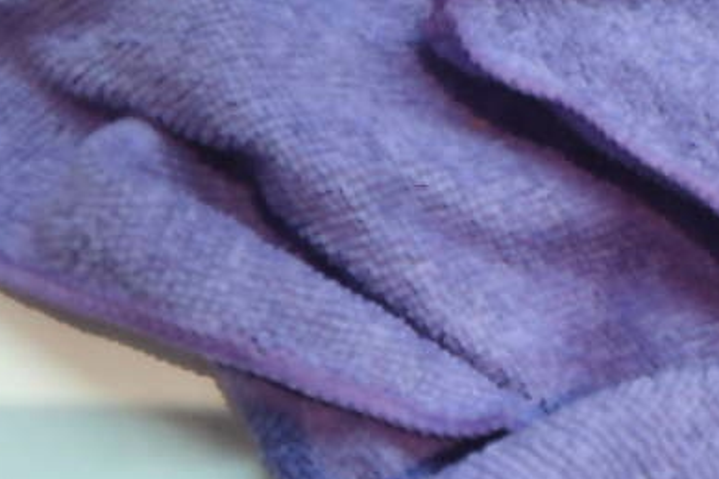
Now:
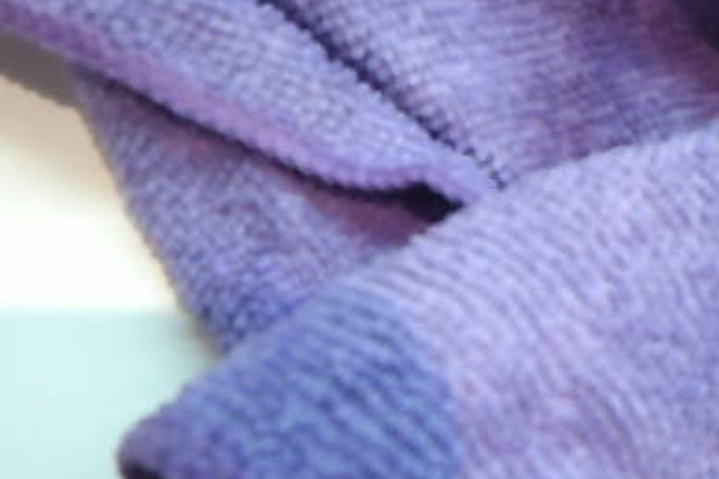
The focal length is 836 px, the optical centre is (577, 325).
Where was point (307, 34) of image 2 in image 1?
[401, 320]
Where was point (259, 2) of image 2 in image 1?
[364, 301]
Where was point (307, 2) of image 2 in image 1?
[395, 299]
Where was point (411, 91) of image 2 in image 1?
[478, 357]
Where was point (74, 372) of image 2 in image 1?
out of view
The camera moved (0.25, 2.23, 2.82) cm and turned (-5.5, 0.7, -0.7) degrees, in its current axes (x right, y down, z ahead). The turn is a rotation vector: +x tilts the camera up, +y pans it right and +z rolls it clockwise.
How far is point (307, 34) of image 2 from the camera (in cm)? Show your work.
Match in image 1: (401, 320)
Lens distortion: small
With the camera's turn undone = (401, 320) rotated by (5.5, -0.7, 0.7) degrees = (390, 237)
Shift in y = 237 - 34 = 203 px
Pixels from centre = 237 - 325 = -88 px
Depth = (focal length * move down - pixels from centre * move ahead) / shift = (836 * 2.23 - (-88) * 2.82) / 203 = (1864.28 - (-248.16)) / 203 = 2112.44 / 203 = 10.4 cm
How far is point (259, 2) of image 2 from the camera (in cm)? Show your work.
Match in image 1: (364, 301)
Lens distortion: small
With the camera's turn undone = (364, 301) rotated by (5.5, -0.7, 0.7) degrees = (352, 217)
Shift in y = 217 - 2 = 215 px
Pixels from centre = 217 - 325 = -108 px
Depth = (focal length * move down - pixels from centre * move ahead) / shift = (836 * 2.23 - (-108) * 2.82) / 215 = (1864.28 - (-304.56)) / 215 = 2168.84 / 215 = 10.1 cm
